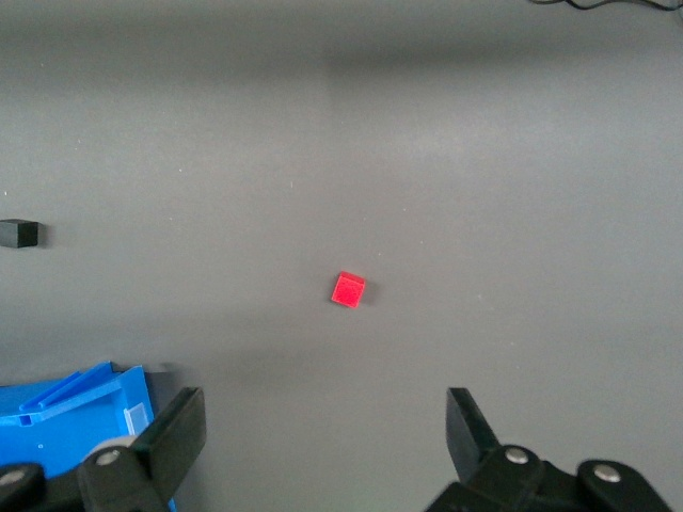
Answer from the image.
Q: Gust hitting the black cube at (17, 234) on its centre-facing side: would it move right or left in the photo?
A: left
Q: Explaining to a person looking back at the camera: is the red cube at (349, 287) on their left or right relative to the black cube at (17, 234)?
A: left
